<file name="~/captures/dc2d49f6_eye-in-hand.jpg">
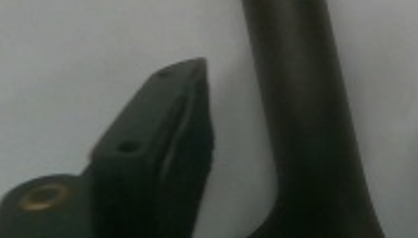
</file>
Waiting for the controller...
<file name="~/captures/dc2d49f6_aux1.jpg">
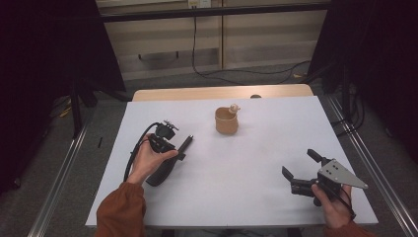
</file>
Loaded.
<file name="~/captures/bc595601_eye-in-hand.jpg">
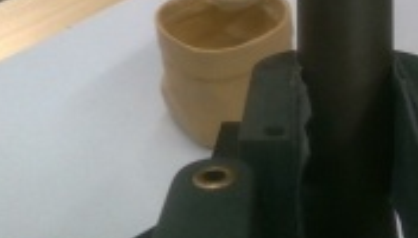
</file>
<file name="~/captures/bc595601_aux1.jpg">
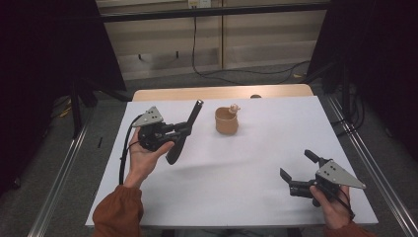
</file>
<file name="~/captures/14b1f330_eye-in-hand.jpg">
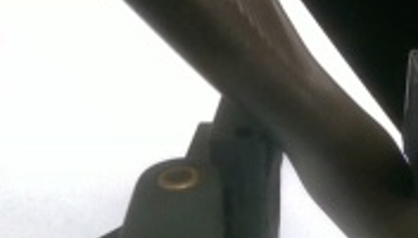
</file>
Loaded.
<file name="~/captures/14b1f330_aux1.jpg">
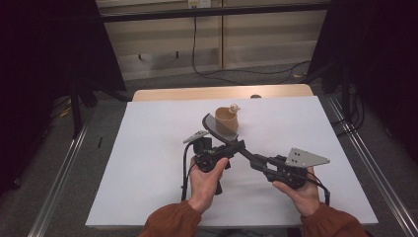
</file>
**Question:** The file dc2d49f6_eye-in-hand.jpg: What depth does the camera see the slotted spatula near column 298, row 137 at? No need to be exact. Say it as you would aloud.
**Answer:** eleven centimetres

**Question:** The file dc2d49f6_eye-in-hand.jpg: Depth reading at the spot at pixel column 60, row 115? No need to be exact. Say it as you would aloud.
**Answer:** twelve centimetres

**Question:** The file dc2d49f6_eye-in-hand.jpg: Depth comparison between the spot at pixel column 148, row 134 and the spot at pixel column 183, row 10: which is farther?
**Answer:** the spot at pixel column 183, row 10

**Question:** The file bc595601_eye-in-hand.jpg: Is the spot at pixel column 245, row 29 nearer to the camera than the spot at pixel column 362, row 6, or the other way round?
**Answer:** the spot at pixel column 362, row 6

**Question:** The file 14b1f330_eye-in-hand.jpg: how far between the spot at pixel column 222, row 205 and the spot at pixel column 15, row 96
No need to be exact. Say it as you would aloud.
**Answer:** nineteen centimetres

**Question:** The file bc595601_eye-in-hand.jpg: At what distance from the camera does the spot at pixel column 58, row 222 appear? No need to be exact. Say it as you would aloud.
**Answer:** twenty-nine centimetres

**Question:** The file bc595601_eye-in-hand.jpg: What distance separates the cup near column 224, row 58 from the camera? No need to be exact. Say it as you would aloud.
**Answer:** twenty-six centimetres

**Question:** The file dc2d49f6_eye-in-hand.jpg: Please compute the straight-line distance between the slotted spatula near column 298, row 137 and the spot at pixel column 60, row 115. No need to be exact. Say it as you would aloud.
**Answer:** five centimetres

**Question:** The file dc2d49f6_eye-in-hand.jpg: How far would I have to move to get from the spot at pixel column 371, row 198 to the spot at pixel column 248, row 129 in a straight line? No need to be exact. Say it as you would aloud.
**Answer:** three centimetres

